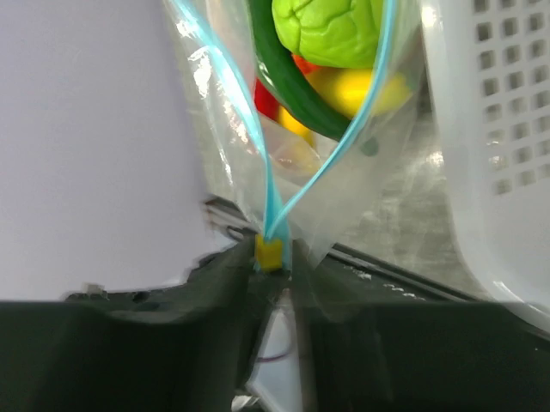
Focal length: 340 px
less depth (point (531,133) vs point (290,390))	Point (531,133).
distance point (439,19) to point (430,299)	26.0 cm.
point (430,299) camera depth	31.5 cm.
point (73,328) depth (from camera)	3.3 cm.
depth to point (48,103)	60.2 cm.
point (204,174) depth from viewpoint	76.7 cm.
